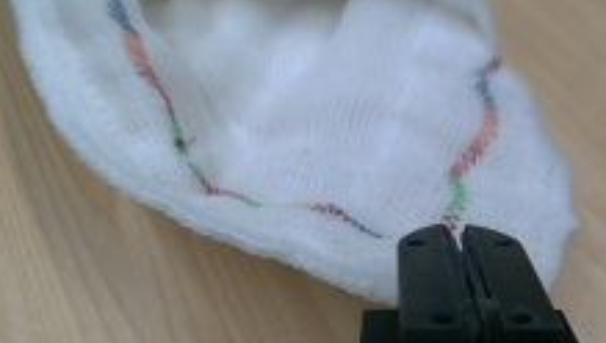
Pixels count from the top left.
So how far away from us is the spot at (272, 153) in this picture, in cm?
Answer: Close to 16.8 cm.
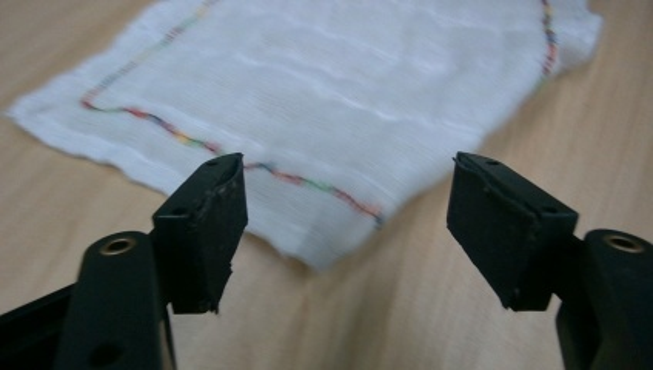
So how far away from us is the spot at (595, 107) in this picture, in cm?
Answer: Close to 18.1 cm.
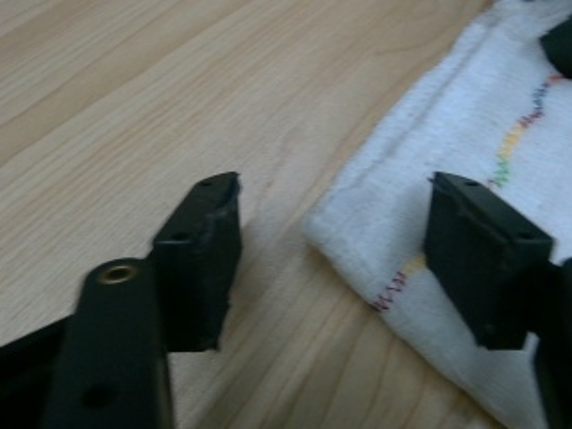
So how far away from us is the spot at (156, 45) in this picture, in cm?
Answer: Close to 14.1 cm.
